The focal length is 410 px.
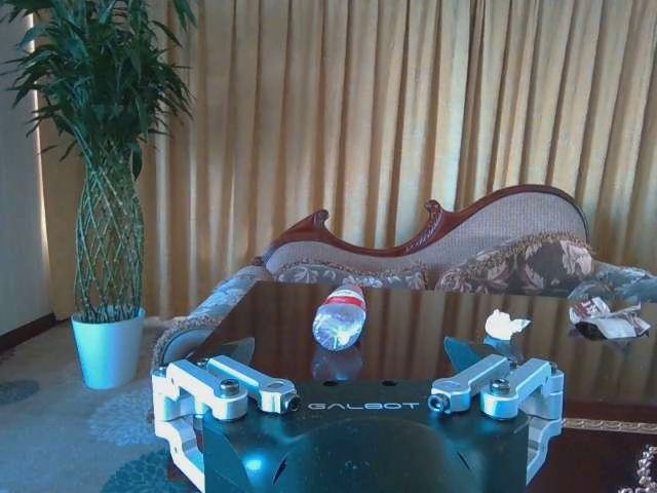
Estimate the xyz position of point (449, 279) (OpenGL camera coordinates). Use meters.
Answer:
(0.538, -0.127, -1.835)

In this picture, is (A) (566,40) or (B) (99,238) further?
(A) (566,40)

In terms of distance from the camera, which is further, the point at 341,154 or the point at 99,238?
the point at 341,154

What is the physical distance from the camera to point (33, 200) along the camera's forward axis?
8.217 ft

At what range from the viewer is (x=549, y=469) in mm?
497

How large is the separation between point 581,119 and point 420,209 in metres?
1.147

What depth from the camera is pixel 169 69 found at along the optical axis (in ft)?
6.324

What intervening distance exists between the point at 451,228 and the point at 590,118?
1334 millimetres

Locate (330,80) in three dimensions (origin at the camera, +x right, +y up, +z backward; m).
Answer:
(-0.002, 1.051, -2.480)

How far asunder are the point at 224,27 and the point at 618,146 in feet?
8.436

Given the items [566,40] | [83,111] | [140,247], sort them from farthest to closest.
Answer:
[566,40] → [140,247] → [83,111]

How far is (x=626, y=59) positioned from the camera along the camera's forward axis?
2475 millimetres

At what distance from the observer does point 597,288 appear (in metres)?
1.586

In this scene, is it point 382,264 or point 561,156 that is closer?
point 382,264

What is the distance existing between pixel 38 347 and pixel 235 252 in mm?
1266

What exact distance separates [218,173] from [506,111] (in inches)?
73.30

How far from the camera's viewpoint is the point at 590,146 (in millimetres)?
2549

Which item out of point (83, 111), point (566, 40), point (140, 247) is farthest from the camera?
point (566, 40)

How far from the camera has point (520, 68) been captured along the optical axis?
248.3 cm

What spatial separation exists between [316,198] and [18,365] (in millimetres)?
1895

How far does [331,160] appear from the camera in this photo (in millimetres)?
2558

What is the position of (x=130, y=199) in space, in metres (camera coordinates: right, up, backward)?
(-0.966, 0.252, -1.952)

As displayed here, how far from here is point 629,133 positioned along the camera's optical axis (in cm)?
252.7
